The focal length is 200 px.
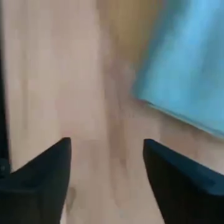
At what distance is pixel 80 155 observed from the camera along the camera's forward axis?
0.588 ft

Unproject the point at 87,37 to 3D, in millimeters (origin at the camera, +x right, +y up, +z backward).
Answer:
(-23, 68, -183)

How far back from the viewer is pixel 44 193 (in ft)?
0.193

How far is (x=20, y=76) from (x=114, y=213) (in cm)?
15.5

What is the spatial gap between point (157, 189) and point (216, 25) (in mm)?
145

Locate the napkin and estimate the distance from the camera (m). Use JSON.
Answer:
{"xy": [214, 74], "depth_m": 0.170}

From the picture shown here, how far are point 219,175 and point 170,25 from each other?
14.2 centimetres

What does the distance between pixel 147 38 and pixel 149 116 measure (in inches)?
2.61

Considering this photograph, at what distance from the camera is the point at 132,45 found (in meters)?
0.178

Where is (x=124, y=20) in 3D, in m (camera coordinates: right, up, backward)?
(0.010, 0.081, -0.180)

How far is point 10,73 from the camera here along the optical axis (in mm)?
189

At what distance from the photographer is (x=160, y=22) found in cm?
17.6

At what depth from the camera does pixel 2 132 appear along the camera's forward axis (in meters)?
0.187

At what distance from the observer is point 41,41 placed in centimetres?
18.7

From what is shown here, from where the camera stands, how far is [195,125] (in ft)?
0.555
